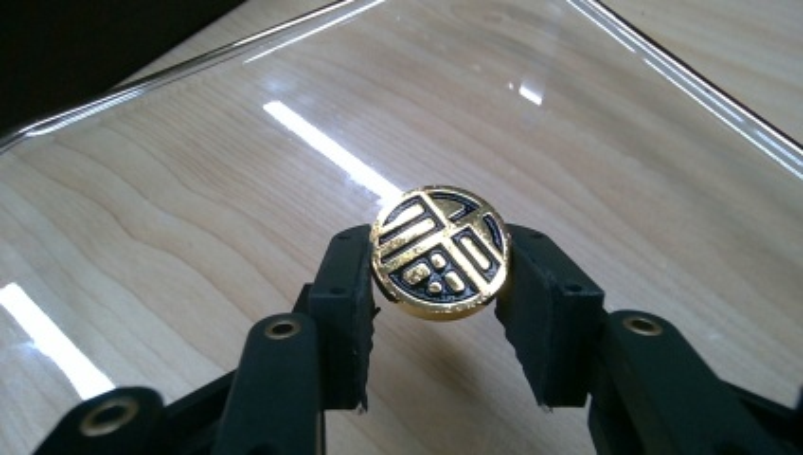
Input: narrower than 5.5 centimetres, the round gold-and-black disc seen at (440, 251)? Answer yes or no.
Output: yes
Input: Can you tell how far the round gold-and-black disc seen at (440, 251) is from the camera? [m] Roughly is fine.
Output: 0.09 metres
